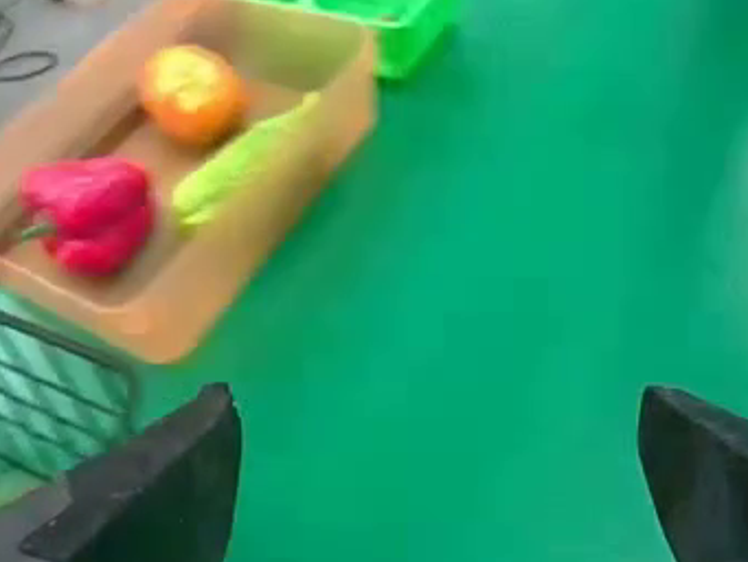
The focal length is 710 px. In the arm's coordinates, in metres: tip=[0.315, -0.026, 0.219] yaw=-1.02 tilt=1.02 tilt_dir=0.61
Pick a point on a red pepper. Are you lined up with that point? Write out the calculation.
Red pepper: at (88, 209)
Going straight down, the gripper lands: below the image
Error right in the image ≈ -0.198 m
Error up in the image ≈ 0.238 m
Image right, in the arm's axes = (cos(yaw), sin(yaw)) = (cos(-1.02), sin(-1.02)) = (0.523, -0.852)
Image up, in the arm's axes = (-sin(yaw), cos(yaw)) = (0.852, 0.523)
Move = error right * image right + error up * image up = -0.198 * (0.523, -0.852) + 0.238 * (0.852, 0.523) = (0.099, 0.293) m
Target = tip + move = (0.315, -0.026) + (0.099, 0.293) = (0.414, 0.267) m
Distance to move = sqrt(0.099^2 + 0.293^2) = 0.309 m
Lined up (within 0.02 m)? 0.309 >= 0.02, so no
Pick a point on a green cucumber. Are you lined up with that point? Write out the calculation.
Green cucumber: at (240, 167)
Going straight down, the gripper lands: below the image
Error right in the image ≈ -0.114 m
Error up in the image ≈ 0.269 m
Image right, in the arm's axes = (cos(yaw), sin(yaw)) = (cos(-1.02), sin(-1.02)) = (0.523, -0.852)
Image up, in the arm's axes = (-sin(yaw), cos(yaw)) = (0.852, 0.523)
Move = error right * image right + error up * image up = -0.114 * (0.523, -0.852) + 0.269 * (0.852, 0.523) = (0.170, 0.238) m
Target = tip + move = (0.315, -0.026) + (0.170, 0.238) = (0.485, 0.212) m
Distance to move = sqrt(0.170^2 + 0.238^2) = 0.292 m
Lined up (within 0.02 m)? 0.292 >= 0.02, so no
